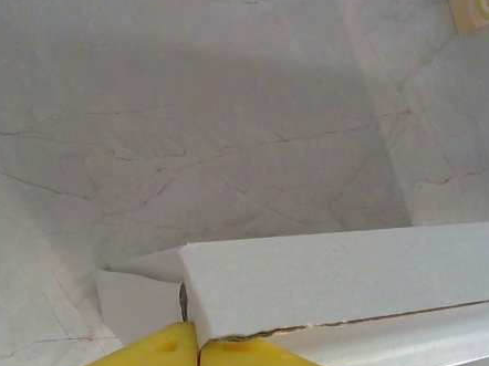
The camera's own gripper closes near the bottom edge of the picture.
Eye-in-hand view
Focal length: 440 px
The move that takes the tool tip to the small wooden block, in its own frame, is one hundred eighty-six millimetres right, fifty-four millimetres up and two hundred forty-two millimetres forward.
